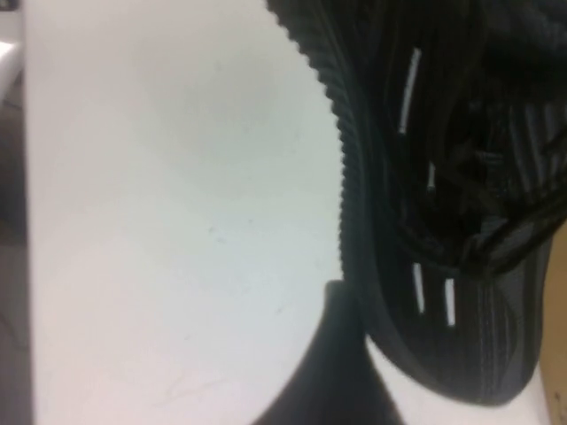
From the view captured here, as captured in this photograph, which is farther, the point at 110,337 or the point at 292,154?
the point at 292,154

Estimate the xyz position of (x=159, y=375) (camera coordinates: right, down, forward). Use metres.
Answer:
(-0.080, 0.107, 0.365)

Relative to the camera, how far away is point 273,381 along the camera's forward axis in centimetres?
38.0

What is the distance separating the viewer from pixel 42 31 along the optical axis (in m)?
0.418

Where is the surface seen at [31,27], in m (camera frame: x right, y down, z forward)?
(-0.190, -0.148, 0.417)

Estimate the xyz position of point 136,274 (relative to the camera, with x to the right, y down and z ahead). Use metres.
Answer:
(-0.099, 0.040, 0.381)

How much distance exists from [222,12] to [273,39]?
48mm

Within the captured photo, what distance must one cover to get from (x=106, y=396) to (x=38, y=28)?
0.282 metres

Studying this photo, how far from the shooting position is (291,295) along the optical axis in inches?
15.79

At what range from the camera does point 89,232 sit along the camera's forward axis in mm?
383

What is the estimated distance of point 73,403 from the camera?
0.350m

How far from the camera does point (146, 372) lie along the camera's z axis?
1.194 feet

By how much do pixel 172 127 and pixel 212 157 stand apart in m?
0.039

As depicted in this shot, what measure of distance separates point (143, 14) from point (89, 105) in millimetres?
94

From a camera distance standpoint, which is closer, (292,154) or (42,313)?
(42,313)

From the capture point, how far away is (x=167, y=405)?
1.185ft

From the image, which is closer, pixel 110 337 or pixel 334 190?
pixel 110 337

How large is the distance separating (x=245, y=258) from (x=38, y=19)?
247 mm

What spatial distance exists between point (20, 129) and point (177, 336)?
190 millimetres

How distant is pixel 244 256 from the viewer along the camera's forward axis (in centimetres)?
40.2

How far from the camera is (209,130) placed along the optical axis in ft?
1.393
